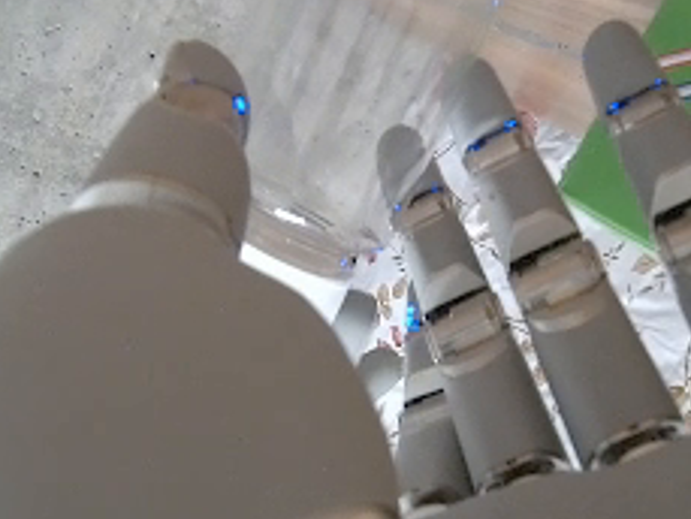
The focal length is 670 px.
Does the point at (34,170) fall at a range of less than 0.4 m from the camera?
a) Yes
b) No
b
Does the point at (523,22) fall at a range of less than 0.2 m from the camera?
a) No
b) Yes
a
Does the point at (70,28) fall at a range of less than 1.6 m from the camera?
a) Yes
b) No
a
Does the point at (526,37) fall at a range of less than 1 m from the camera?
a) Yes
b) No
a
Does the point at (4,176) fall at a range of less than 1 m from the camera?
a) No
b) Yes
b
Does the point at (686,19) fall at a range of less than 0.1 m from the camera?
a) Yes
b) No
b
